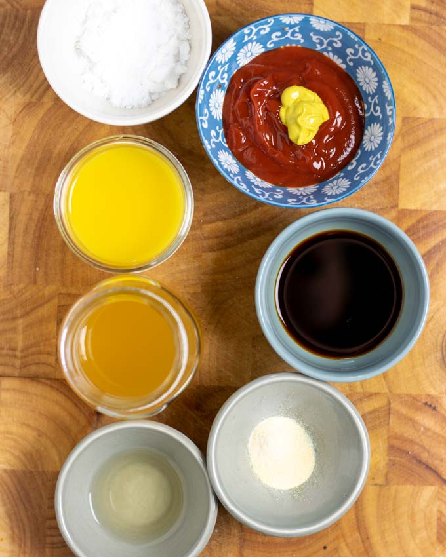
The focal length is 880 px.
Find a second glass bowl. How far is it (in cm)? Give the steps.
Position in the image: (134, 335)
Edges: (103, 412), (155, 282)
Apparent size = sqrt((155 - 103)^2 + (412 - 282)^2) = 140 px
Actual size: about 8.2 cm
Depth = focal length * actual size / apparent size = 880 * 8.2 / 140 = 51.5 cm
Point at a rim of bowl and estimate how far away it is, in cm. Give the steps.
Position in the image: (272, 200)
Edges: (260, 18), (335, 202)
Apparent size = sqrt((335 - 260)^2 + (202 - 18)^2) = 199 px
Actual size: about 11.3 cm
Depth = focal length * actual size / apparent size = 880 * 11.3 / 199 = 50.0 cm
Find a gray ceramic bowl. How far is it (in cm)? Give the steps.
Position in the image: (405, 320)
Edges: (271, 345), (416, 249)
Apparent size = sqrt((416 - 271)^2 + (345 - 249)^2) = 174 px
Actual size: about 9.9 cm
Depth = focal length * actual size / apparent size = 880 * 9.9 / 174 = 50.1 cm
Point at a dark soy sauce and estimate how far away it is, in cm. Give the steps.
Position in the image: (338, 294)
Edges: (325, 356), (351, 231)
Apparent size = sqrt((351 - 325)^2 + (356 - 231)^2) = 128 px
Actual size: about 7.5 cm
Depth = focal length * actual size / apparent size = 880 * 7.5 / 128 = 51.6 cm
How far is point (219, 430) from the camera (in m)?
0.497
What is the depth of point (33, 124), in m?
0.533
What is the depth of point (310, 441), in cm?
52.5
